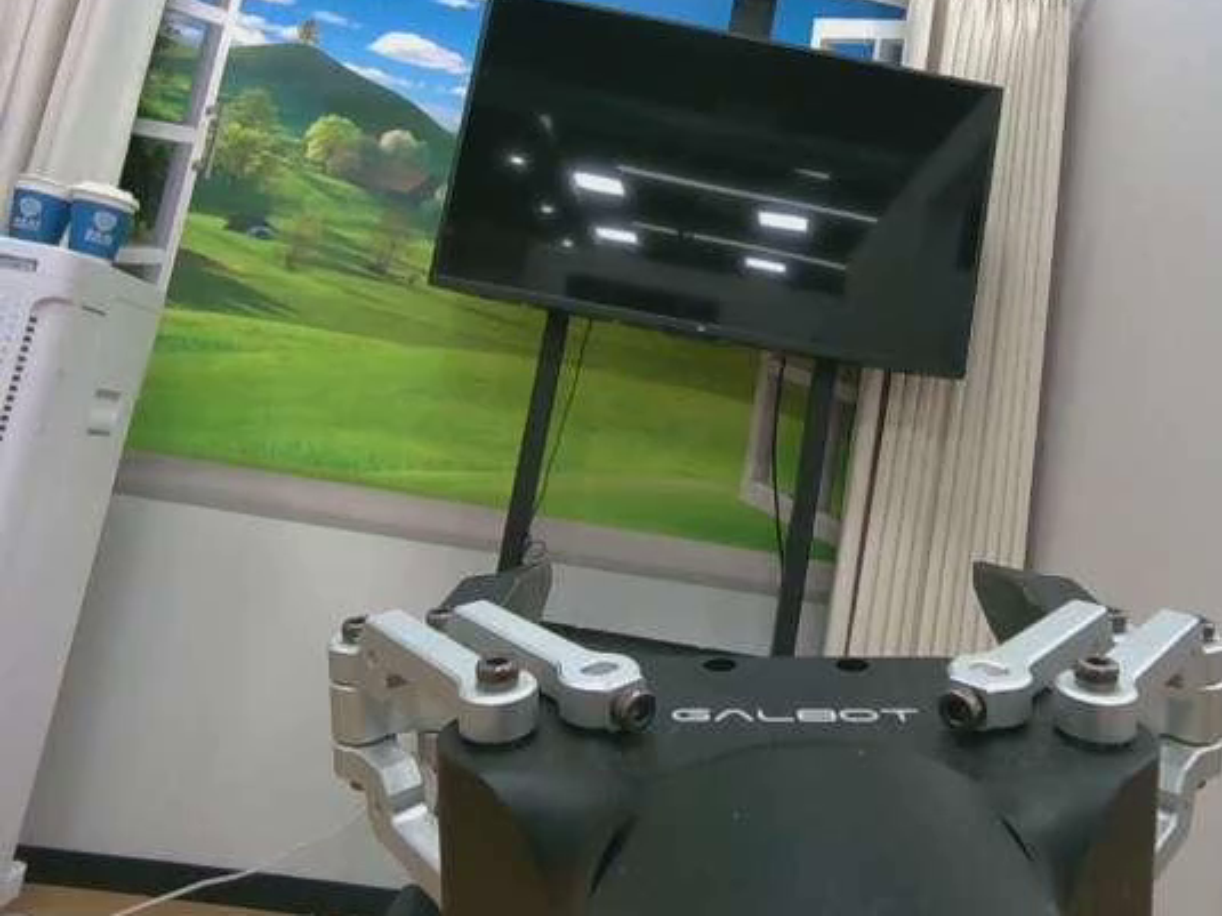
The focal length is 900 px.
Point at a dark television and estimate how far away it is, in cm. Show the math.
Position in the image: (706, 213)
Opposite edges: (459, 135), (981, 239)
Apparent size = sqrt((981 - 459)^2 + (239 - 135)^2) = 532 px
Actual size ≈ 95.8 cm
Distance from the camera = focal length * actual size / apparent size = 900 * 95.8 / 532 = 162.1 cm
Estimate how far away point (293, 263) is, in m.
1.750
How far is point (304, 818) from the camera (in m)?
1.644
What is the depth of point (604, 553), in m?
1.759
